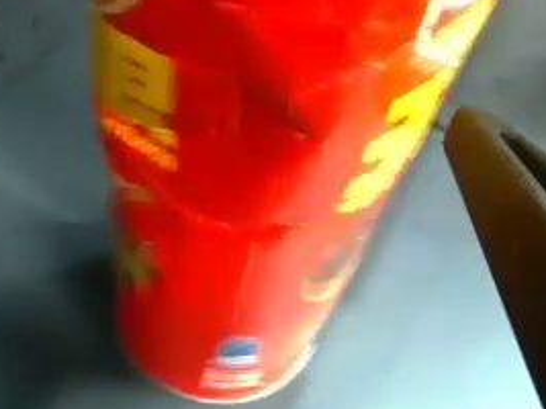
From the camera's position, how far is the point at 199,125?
0.355ft

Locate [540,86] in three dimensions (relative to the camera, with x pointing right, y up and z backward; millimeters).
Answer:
(110, 51, -311)

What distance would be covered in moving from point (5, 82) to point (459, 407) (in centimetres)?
19.9

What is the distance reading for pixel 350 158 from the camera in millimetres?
114

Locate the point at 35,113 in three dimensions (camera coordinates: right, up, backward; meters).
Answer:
(-0.094, 0.036, -0.255)

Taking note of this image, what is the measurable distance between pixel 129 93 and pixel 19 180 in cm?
14.4

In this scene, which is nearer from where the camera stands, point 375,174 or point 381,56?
point 381,56

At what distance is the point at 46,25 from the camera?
0.866 ft

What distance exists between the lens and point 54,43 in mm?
276

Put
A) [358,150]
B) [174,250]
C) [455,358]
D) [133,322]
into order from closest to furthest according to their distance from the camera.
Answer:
[358,150]
[174,250]
[133,322]
[455,358]

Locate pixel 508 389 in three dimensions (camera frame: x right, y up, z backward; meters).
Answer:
(0.069, -0.056, -0.228)

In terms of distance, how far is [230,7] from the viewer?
8.8 cm

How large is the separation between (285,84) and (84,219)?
154mm

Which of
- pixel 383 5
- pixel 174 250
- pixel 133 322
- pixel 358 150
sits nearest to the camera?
pixel 383 5

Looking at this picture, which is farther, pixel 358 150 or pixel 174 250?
pixel 174 250

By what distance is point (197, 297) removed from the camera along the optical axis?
153mm

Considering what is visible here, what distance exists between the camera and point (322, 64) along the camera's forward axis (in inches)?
3.73

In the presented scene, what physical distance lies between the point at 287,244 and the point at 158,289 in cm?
3.9

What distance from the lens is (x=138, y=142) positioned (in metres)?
0.119

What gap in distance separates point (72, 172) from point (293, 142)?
0.156 metres

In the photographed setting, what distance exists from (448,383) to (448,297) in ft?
0.099

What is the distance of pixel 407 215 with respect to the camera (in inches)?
10.22
